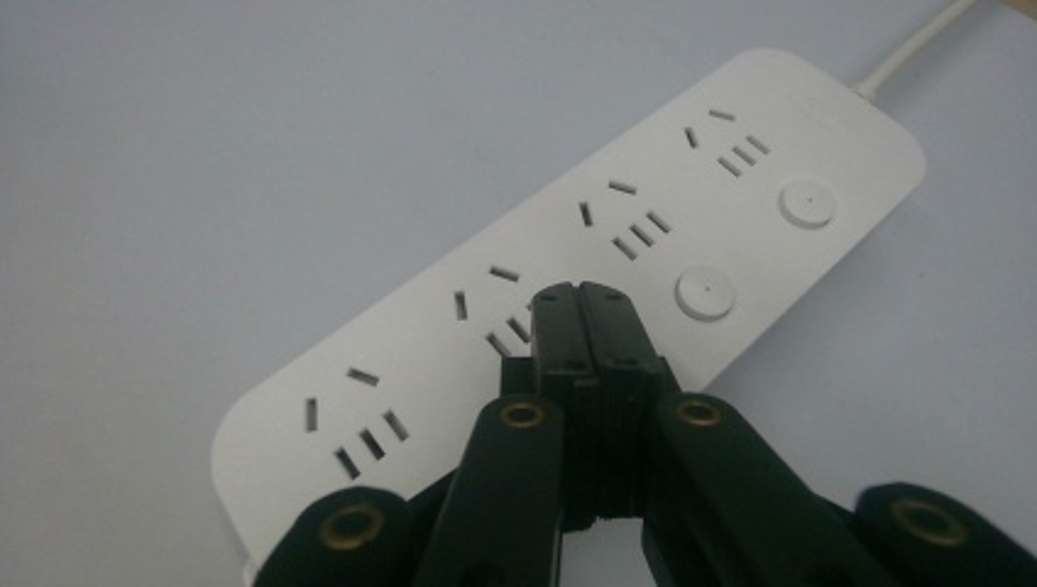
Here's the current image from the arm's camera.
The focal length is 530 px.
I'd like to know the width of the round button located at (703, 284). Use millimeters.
Close to 15mm.
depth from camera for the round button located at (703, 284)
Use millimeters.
Maybe 133mm.
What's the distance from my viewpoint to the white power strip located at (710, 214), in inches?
It's 5.6in away.
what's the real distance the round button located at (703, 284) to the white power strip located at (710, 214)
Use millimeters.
I'd say 23mm.
